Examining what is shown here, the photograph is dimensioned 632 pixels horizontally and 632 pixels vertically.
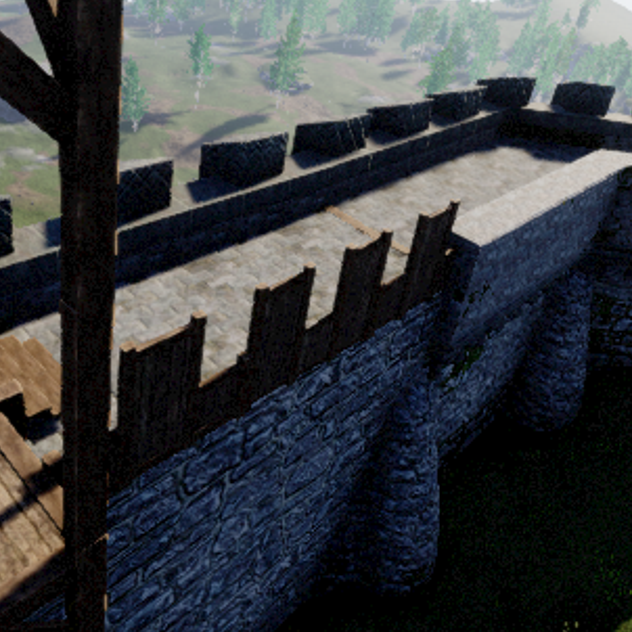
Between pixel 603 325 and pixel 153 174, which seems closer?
pixel 153 174

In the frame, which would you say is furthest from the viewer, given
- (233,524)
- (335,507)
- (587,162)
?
(587,162)

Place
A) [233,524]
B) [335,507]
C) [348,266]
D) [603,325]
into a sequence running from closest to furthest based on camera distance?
[348,266]
[233,524]
[335,507]
[603,325]

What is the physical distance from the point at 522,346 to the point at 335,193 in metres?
8.67

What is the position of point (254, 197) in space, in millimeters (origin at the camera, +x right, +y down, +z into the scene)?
(-1262, -2479, 13461)

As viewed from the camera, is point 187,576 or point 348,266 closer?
point 348,266

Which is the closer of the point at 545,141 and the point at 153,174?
the point at 153,174

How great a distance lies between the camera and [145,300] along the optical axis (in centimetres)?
1162

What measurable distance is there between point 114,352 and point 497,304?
887 cm

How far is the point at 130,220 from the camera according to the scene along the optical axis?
11599 millimetres

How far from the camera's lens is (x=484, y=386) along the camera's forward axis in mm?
19933

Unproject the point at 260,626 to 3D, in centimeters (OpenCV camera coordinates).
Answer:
(-120, 641, 1551)

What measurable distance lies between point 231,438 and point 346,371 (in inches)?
109

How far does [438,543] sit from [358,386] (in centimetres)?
707

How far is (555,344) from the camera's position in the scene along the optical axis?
21.0m

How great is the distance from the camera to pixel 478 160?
19686 mm

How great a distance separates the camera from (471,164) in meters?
19.3

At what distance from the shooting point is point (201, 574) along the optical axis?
12.1 m

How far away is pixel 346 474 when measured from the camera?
15.0 metres

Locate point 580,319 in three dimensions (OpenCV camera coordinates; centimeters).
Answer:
(796, -7, 2070)

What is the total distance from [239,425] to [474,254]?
229 inches

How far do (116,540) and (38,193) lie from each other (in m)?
66.4

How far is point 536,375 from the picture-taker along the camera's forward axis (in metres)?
21.5
